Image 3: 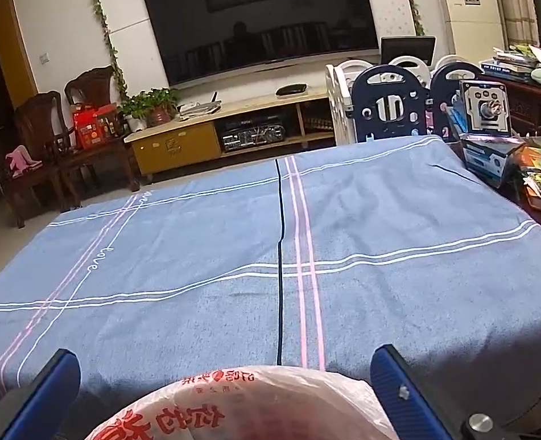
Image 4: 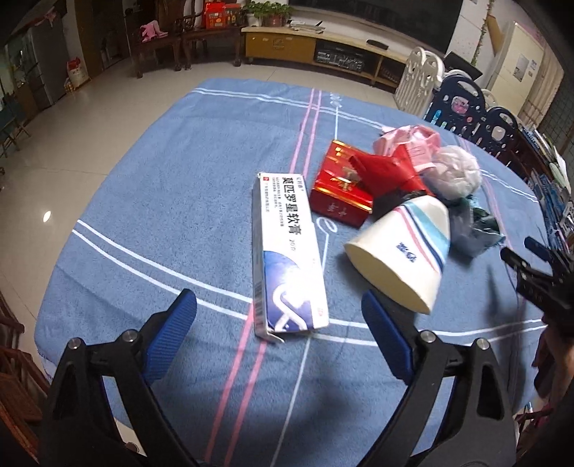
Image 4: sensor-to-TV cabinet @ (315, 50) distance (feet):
5
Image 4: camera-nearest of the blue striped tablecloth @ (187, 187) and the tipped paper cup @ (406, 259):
tipped paper cup
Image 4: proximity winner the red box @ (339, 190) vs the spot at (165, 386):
spot at (165, 386)
